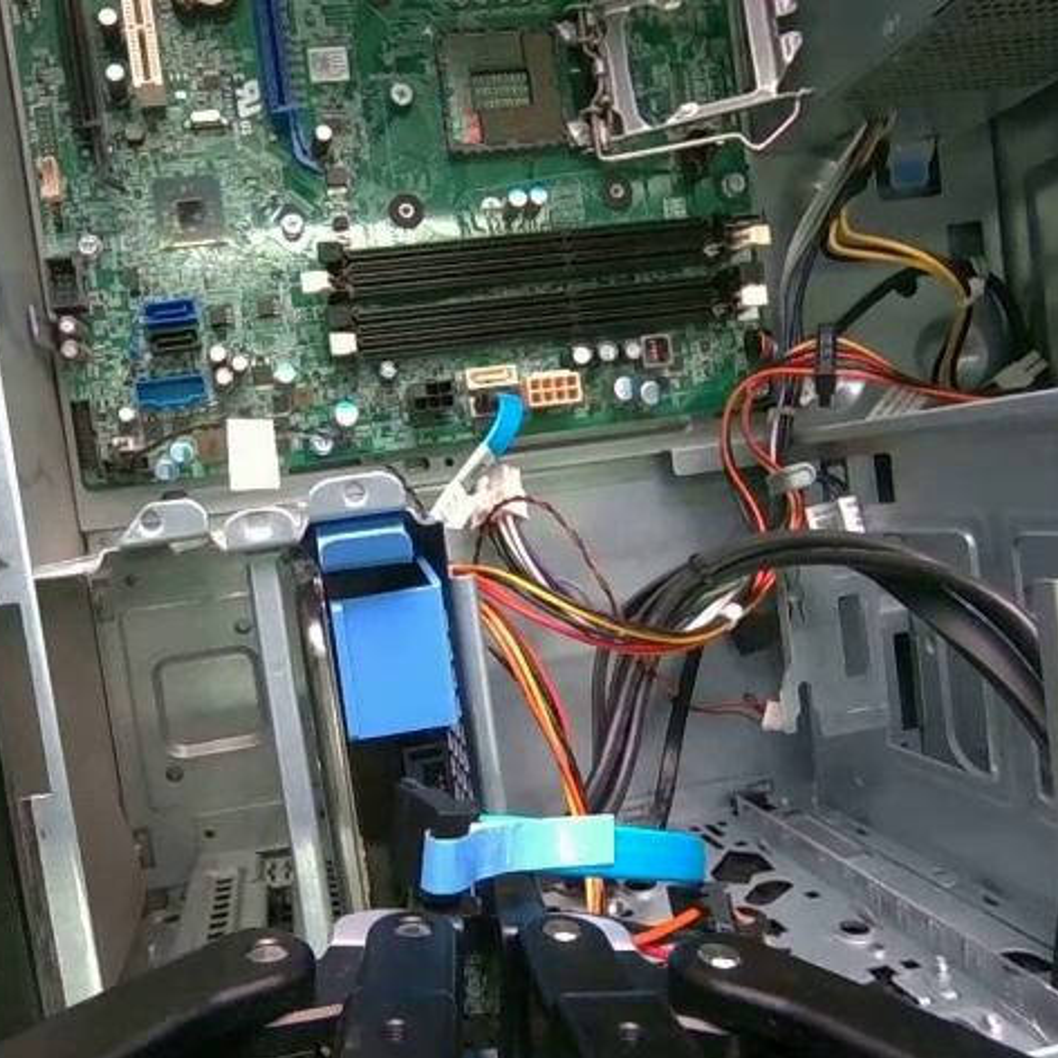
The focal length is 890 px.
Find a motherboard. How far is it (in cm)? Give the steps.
Pixel: (332, 218)
Edge pixels: (43, 244), (752, 244)
Span in pixels = 752 - 43 = 709 px
True span ~ 24.1 cm
Depth = focal length * true span / span in pixels = 890 * 24.1 / 709 = 30.3 cm
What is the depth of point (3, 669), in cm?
14.5
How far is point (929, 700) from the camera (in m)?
0.283
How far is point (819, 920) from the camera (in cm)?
25.6
